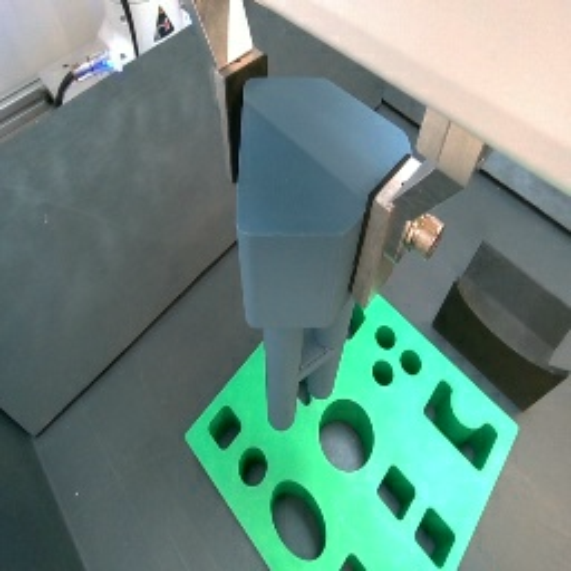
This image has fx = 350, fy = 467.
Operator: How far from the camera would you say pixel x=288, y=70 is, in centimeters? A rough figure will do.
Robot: 52cm
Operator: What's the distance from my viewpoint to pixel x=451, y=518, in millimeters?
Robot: 297mm
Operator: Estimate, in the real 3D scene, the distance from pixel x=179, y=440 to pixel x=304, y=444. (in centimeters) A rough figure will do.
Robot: 14cm
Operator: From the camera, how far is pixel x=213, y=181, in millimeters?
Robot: 463mm
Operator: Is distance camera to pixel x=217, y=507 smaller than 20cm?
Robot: no
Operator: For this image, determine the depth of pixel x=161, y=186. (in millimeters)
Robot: 421mm
